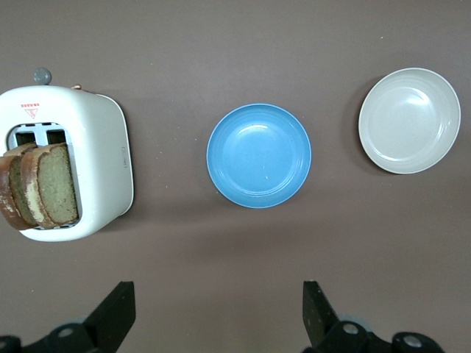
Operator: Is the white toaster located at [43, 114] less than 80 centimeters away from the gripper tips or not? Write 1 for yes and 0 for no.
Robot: 1
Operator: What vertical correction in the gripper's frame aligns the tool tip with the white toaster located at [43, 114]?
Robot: up: 5.2 inches
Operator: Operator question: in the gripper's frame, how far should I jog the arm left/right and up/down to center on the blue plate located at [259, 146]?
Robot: right: 2.0 inches, up: 3.6 inches
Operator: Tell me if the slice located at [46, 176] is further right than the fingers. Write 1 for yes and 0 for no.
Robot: 0
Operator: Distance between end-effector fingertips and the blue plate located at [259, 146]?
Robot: 16.2 inches
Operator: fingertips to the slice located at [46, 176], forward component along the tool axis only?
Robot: 7.8 inches
